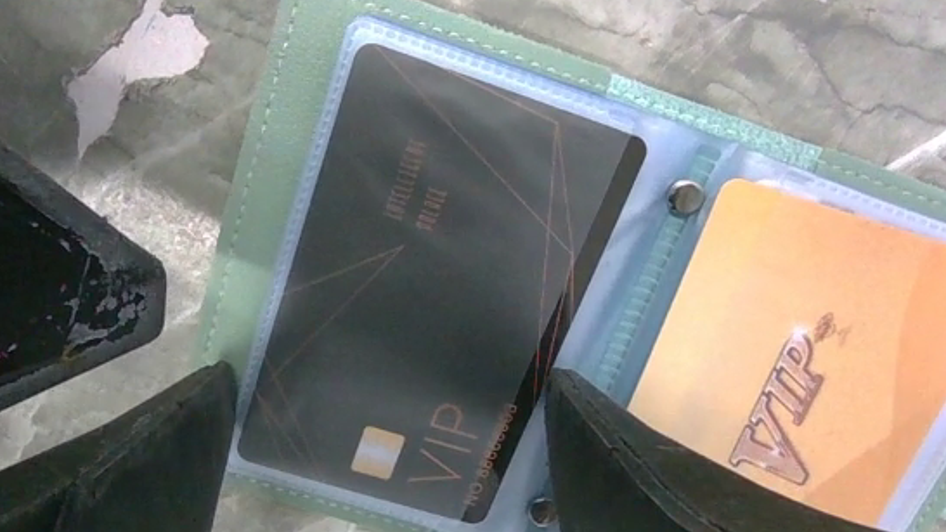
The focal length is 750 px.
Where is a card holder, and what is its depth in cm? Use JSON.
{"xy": [340, 16], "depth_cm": 13.5}
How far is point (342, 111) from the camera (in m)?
0.140
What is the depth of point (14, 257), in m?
0.090
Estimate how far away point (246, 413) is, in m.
0.157
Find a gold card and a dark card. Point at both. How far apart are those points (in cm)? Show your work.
Gold card: pixel (834, 309), depth: about 14.8 cm
Dark card: pixel (472, 188), depth: about 14.3 cm
Gap across the image: about 7.6 cm
Depth gap = 14.8 - 14.3 = 0.5 cm
Distance = sqrt(gap across the image^2 + depth gap^2) = sqrt(7.6^2 + 0.5^2) = 7.6 cm
